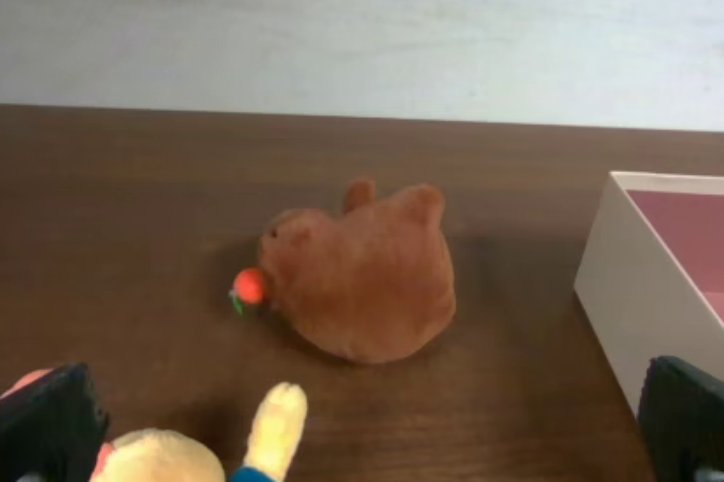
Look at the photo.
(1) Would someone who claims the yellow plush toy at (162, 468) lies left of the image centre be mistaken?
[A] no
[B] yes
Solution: [A] no
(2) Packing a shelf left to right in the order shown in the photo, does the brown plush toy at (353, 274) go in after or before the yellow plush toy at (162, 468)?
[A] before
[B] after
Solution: [B] after
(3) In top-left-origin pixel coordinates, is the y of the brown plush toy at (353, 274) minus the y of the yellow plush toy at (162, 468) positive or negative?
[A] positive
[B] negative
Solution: [B] negative
